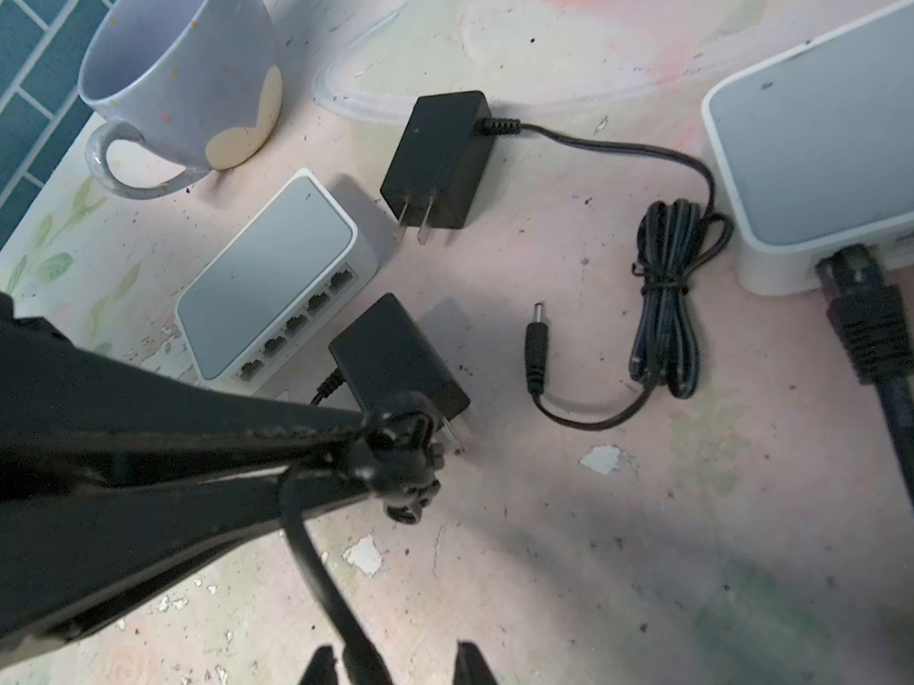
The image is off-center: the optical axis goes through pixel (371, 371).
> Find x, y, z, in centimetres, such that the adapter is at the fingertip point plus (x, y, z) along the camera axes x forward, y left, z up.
8.6, -0.3, 6.6
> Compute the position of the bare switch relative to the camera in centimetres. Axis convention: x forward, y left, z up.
23.2, 5.6, 5.5
